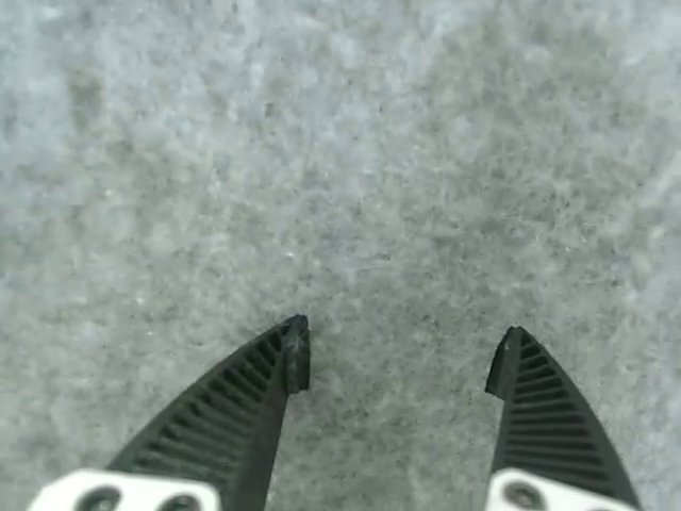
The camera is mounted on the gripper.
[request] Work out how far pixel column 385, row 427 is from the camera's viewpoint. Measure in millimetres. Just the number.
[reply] 121
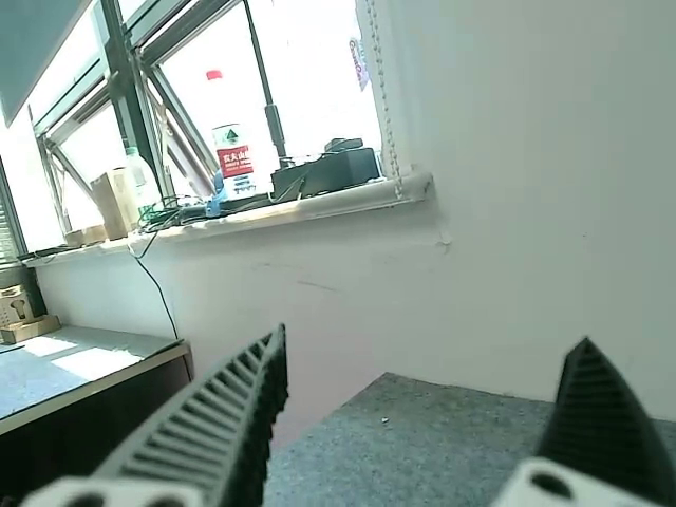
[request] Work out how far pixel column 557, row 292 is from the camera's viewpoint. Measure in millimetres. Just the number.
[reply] 501
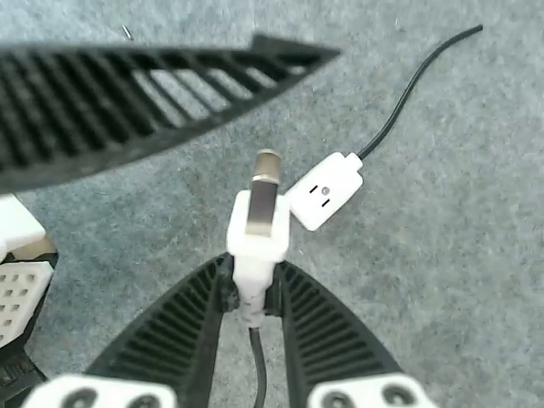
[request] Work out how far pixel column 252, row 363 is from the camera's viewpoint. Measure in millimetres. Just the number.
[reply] 268
